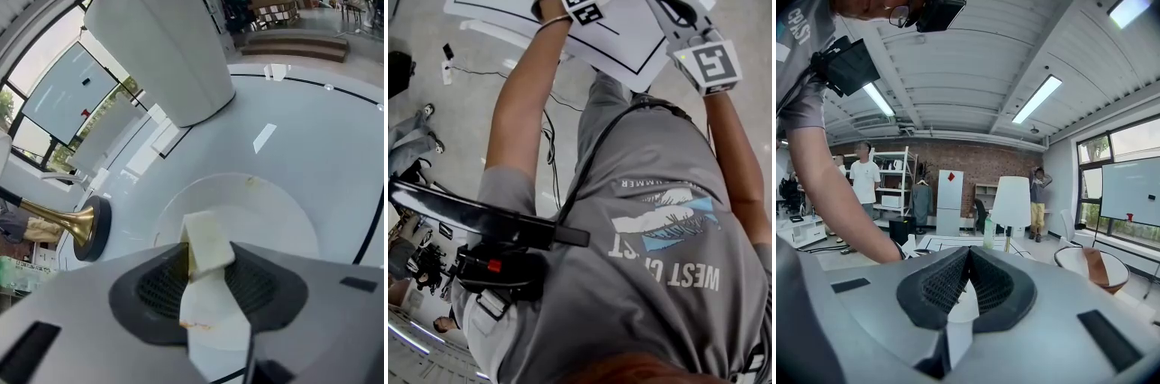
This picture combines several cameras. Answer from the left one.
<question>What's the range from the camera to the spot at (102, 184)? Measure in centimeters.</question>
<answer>32cm</answer>
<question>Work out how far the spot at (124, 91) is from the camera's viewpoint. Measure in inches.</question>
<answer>76in</answer>
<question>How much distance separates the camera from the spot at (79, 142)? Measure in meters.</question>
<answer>2.01m</answer>
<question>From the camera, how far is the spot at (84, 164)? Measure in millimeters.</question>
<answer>505mm</answer>
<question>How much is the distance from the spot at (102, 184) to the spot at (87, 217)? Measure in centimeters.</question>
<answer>12cm</answer>
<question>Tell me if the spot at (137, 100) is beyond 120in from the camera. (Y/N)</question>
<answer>N</answer>
